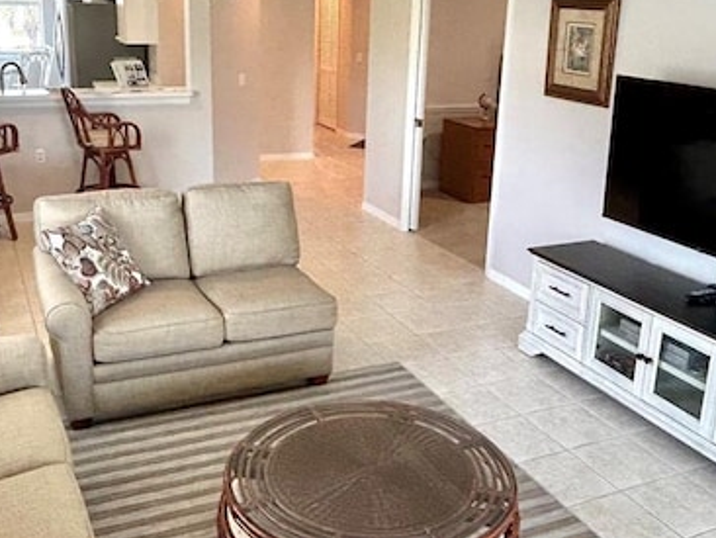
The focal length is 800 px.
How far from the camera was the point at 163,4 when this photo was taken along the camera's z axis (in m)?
7.34

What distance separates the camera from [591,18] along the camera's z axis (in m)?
4.43

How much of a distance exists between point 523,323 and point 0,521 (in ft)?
11.0

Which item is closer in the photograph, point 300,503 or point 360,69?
point 300,503

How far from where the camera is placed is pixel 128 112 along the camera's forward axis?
652 centimetres

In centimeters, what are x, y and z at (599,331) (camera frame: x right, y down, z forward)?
(118, 30, 394)

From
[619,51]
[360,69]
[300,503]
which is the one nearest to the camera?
[300,503]

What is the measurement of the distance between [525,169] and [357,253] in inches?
59.8

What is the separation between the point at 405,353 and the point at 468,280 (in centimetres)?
131

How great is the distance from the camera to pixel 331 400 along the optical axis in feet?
12.8

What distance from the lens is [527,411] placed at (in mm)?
3878

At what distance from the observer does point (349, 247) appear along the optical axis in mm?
6228

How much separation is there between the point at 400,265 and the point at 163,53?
11.3ft

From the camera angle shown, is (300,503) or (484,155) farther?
(484,155)

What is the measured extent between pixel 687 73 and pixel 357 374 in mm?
2235

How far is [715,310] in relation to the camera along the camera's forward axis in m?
3.56

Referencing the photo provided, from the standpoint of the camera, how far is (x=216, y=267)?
13.3 feet

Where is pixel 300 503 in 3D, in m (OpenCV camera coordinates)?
(-0.16, 0.66, 2.32)

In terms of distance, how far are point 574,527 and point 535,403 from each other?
3.17 ft

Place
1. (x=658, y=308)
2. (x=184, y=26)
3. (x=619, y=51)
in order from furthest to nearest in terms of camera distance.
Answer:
1. (x=184, y=26)
2. (x=619, y=51)
3. (x=658, y=308)

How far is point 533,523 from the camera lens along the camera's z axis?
3043mm

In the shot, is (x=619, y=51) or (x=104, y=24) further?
(x=104, y=24)

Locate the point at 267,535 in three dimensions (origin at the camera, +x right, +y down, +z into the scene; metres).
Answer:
(-0.24, 0.71, 2.21)
